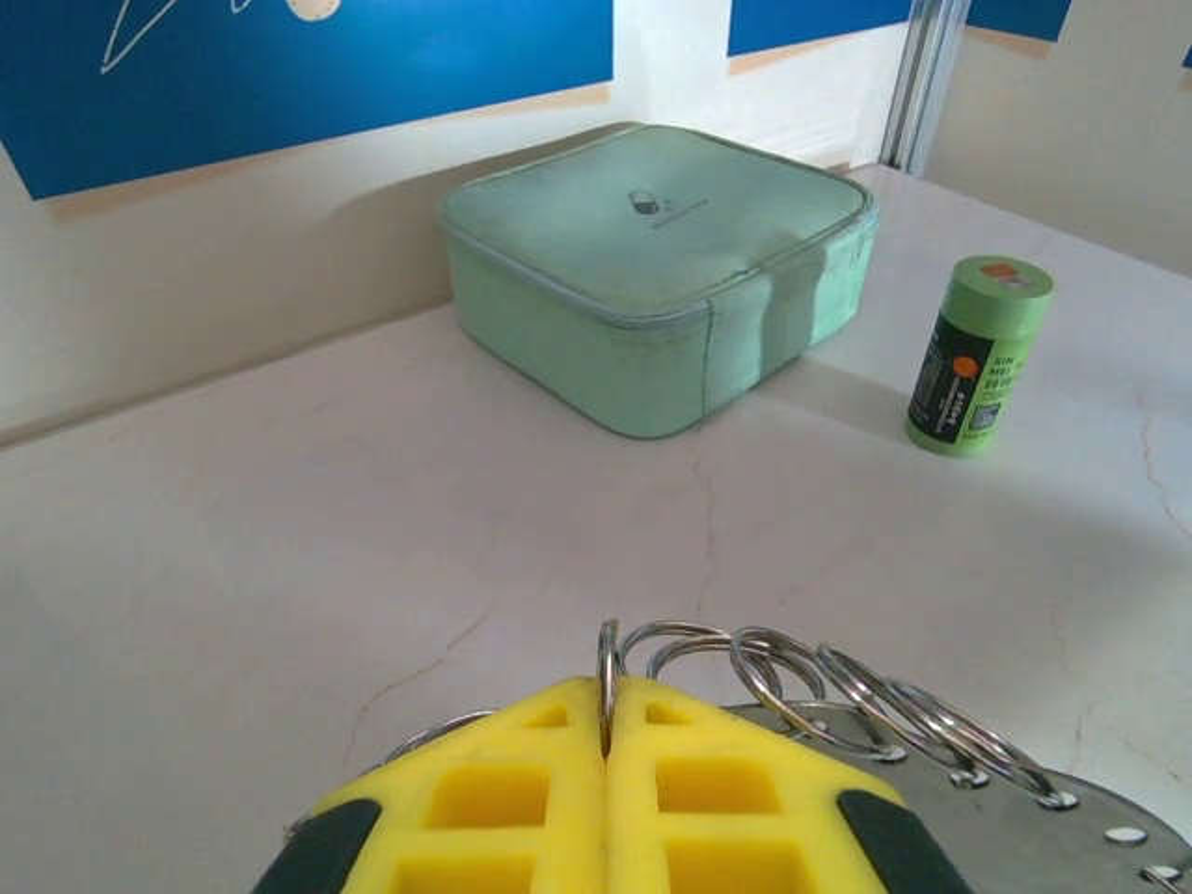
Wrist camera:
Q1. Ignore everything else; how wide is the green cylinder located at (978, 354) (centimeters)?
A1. 5.0

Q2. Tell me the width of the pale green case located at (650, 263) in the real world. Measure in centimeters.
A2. 29.1

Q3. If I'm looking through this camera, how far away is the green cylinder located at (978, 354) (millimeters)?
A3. 389

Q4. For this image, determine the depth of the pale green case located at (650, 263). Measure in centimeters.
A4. 43.7

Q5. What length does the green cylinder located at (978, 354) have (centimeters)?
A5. 11.5

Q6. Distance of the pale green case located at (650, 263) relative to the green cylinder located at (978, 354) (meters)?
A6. 0.188

